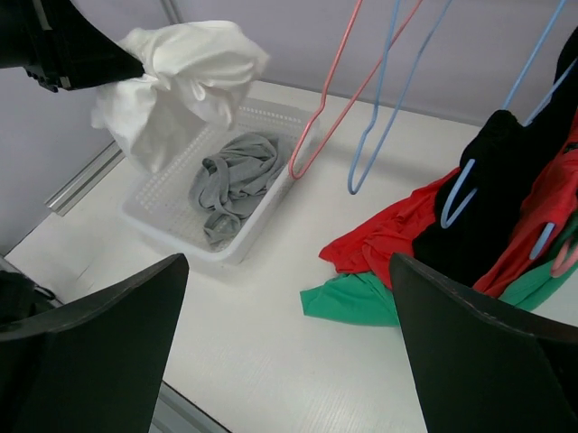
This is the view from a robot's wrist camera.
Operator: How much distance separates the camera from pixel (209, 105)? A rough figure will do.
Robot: 16 inches
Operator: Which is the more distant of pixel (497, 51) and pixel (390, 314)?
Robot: pixel (497, 51)
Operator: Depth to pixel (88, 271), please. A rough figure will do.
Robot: 27 inches
